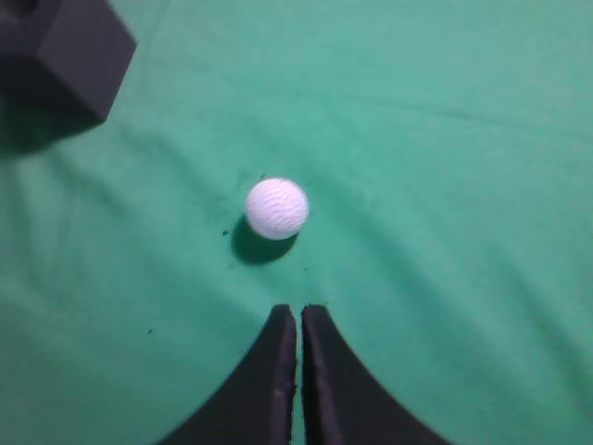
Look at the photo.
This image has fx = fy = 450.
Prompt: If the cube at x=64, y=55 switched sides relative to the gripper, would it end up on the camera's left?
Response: no

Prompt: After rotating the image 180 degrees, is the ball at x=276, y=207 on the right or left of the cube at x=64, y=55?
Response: left

